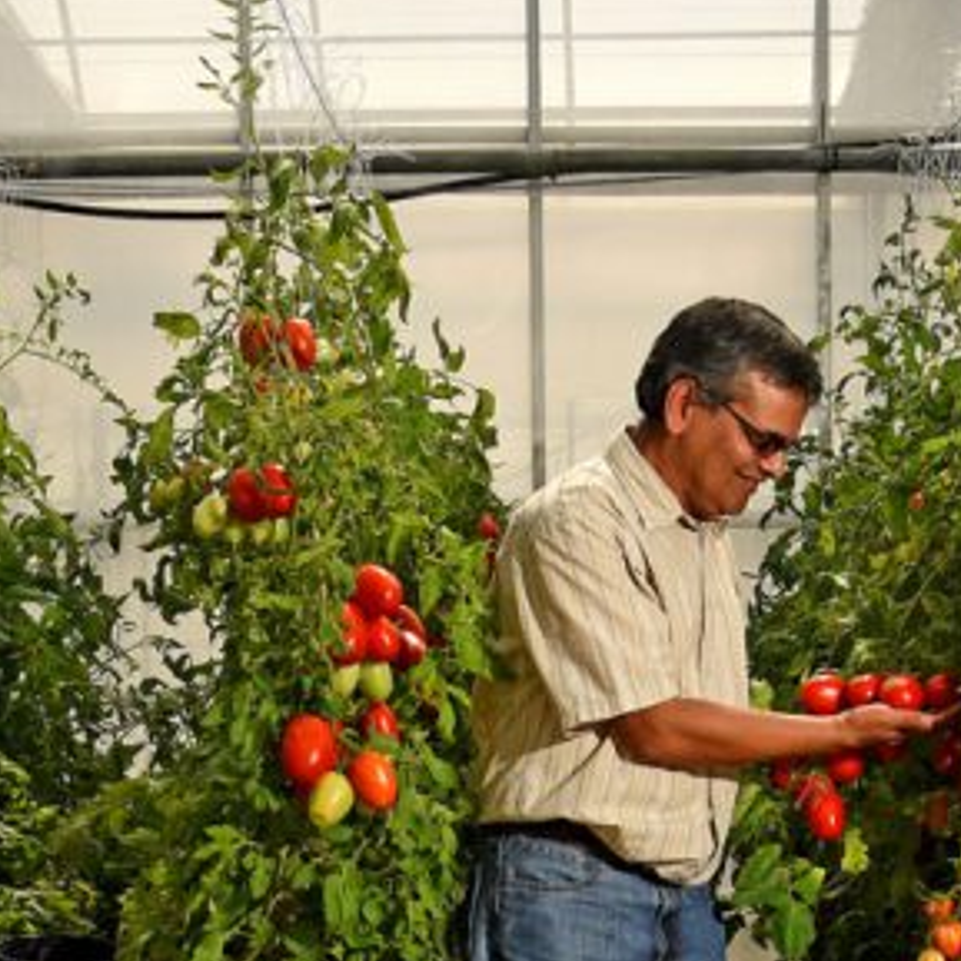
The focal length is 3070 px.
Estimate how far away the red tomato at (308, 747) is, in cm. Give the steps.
Opposite edges: (305, 713), (305, 792)
Real span ≈ 11.7 cm
Span in the image = 792 − 713 = 79 px
Depth = focal length × real span / span in the image = 3070 × 11.7 / 79 = 454.7 cm
